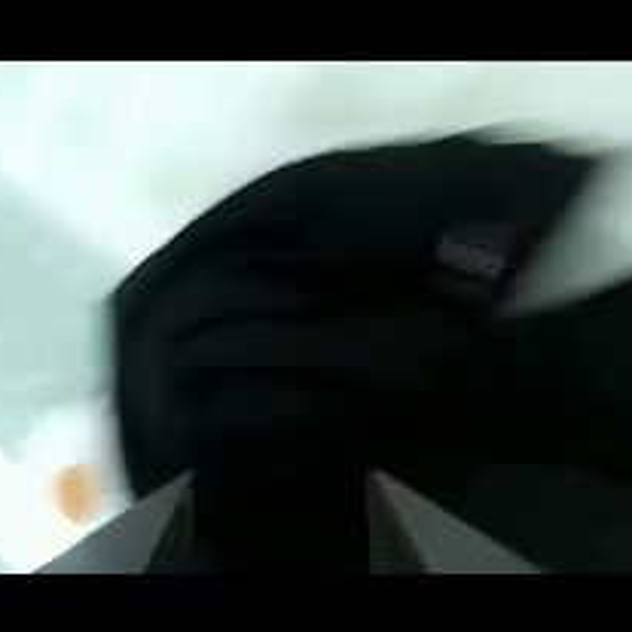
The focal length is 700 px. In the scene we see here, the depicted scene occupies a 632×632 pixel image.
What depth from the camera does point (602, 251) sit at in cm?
31.9

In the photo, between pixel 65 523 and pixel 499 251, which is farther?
pixel 65 523

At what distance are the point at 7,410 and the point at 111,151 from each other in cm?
19.3

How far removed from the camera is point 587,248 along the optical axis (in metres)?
0.320

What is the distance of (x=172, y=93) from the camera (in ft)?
1.426

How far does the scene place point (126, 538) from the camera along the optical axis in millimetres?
141

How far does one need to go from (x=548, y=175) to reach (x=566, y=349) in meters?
0.079

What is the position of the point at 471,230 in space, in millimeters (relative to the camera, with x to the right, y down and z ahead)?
(69, -38, 319)

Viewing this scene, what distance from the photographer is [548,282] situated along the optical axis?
0.317m

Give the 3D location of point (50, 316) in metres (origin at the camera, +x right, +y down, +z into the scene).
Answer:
(-0.180, 0.000, 0.466)

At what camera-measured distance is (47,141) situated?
479 mm

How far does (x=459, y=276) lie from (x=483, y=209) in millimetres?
32

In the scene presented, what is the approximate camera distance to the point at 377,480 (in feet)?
0.611

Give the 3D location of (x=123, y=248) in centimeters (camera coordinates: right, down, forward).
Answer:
(-12.3, -4.3, 44.3)

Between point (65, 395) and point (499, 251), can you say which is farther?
point (65, 395)

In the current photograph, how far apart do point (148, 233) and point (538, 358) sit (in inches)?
9.78

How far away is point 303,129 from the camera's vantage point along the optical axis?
15.56 inches

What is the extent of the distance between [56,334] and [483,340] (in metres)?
0.289

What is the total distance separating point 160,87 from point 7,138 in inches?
5.35

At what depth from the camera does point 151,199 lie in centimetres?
43.7

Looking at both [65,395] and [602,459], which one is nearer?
[602,459]
